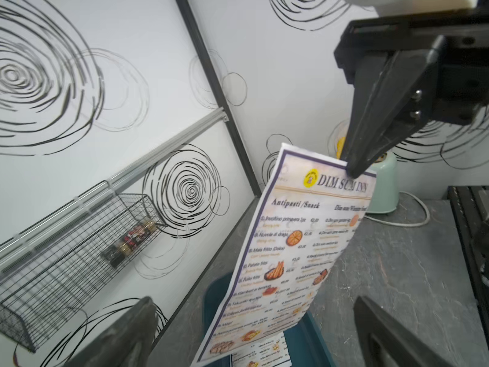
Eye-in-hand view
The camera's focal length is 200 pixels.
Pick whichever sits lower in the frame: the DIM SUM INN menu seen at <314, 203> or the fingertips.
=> the fingertips
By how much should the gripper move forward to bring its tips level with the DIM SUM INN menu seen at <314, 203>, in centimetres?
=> around 7.1 centimetres
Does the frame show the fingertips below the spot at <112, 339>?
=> no
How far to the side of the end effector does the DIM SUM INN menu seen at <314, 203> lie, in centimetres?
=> right 4.6 centimetres
